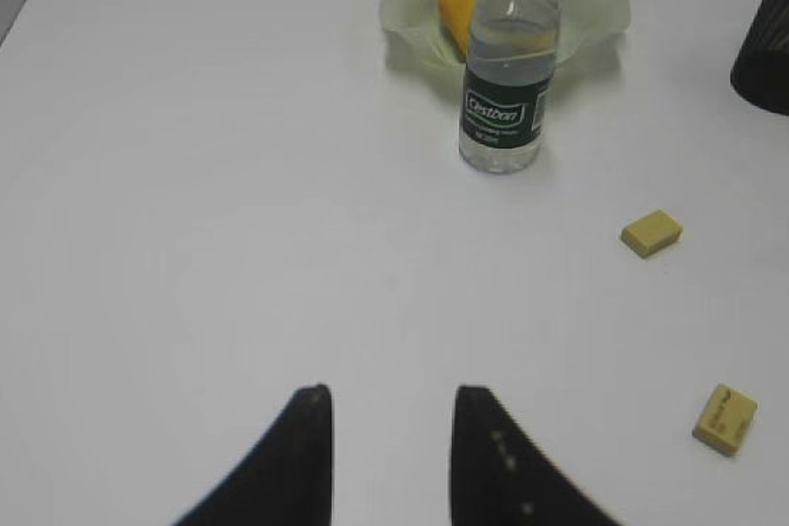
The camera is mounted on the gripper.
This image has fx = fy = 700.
For the pen holder and the yellow eraser at (725,420), which is farther from the camera?
the pen holder
Compute the depth of the bottle in camera coordinates. Answer in inches.
16.8 in
If you measured the yellow eraser at (725,420) with a tape, what would you get along its longest side in inches?
1.3 in
